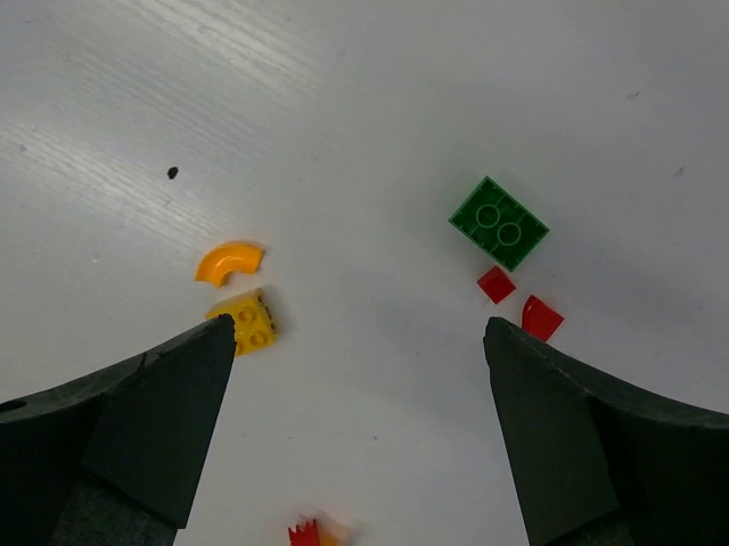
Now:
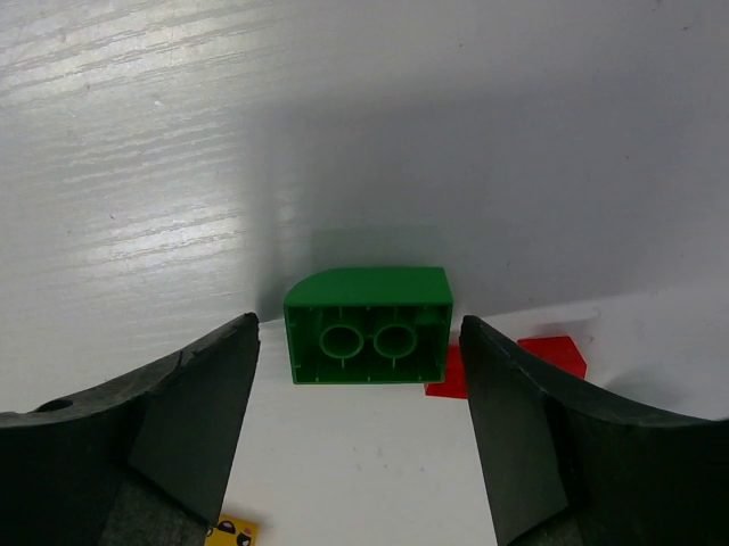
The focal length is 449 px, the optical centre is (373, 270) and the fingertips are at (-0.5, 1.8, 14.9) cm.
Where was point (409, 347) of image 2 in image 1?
[516, 239]
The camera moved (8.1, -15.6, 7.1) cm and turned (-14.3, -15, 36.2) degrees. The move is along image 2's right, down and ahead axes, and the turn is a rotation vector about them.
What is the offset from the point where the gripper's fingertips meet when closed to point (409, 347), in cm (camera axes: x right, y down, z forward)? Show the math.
Match in image 1: (516, 239)
Lens distortion: small
With the camera's turn undone = (516, 239) rotated by (14.3, 15, -36.2) degrees = (573, -20)
Shift in y = -20 − 347 = -367 px
Pixels from centre = -20 − 270 = -290 px
Depth = (focal length × move down − pixels from centre × move ahead) / shift = (449 × (-15.6) − (-290) × 7.1) / (-367) = (-7004.4 − (-2059)) / (-367) = -4945.4 / (-367) = 13.5 cm
Right of the camera = (x − centre x) × depth / focal length = (409 − 373) × 13.5 / 449 = 1.1 cm
Down from the camera = (y − centre y) × depth / focal length = (347 − 270) × 13.5 / 449 = 2.3 cm
From the fingertips = (right, down, depth) − fingertips = (1.1, 2.3, 13.5) − (-0.5, 1.8, 14.9) = (1.6, 0.5, -1.4) cm
If I closed now, would that point be between the fingertips? yes
